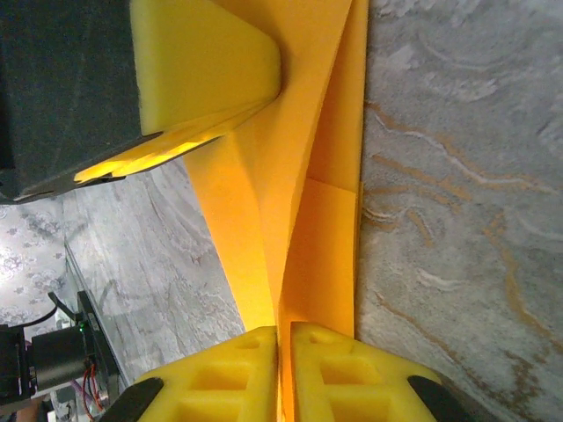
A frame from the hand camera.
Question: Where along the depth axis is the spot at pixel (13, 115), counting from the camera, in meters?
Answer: 0.074 meters from the camera.

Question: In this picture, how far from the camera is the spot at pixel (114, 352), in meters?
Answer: I'd say 0.357 meters.

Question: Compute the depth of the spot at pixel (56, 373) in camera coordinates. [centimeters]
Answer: Approximately 38.4 centimeters.

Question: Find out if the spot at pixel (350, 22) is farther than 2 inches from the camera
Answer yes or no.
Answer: Yes.

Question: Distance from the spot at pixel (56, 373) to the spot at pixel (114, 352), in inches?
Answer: Just about 3.6 inches.

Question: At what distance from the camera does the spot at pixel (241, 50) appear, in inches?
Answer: Depth: 3.3 inches.

